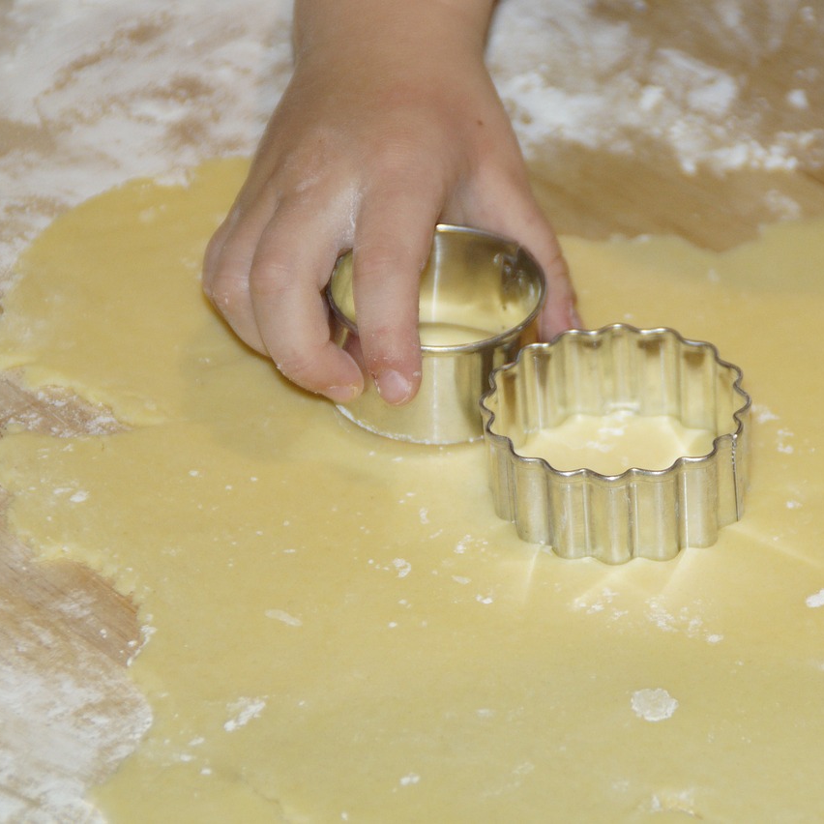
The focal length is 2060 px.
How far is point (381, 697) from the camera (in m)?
0.435
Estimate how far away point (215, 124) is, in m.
0.617
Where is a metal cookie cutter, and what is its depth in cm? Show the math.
Location: (633, 490)
Endpoints: (485, 435), (748, 451)
Span in the image = sqrt((748 - 485)**2 + (451 - 435)**2) = 263 px
True span ~ 6.0 cm
Distance from the camera = focal length * true span / span in the image = 2060 * 6.0 / 263 = 47.0 cm
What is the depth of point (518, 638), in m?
0.446
